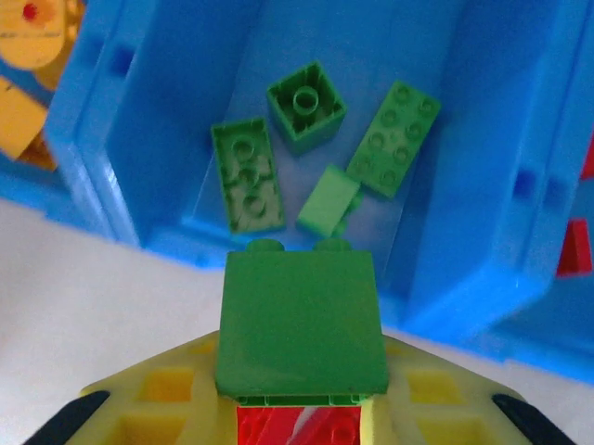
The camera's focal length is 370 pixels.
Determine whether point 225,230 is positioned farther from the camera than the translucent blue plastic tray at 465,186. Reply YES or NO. YES
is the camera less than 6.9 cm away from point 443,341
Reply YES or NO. NO
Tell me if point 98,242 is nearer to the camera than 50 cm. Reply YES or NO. YES
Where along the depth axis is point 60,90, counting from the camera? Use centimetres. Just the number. 12.1
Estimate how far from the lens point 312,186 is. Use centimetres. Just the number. 22.8
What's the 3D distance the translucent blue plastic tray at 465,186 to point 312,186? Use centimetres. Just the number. 9.7
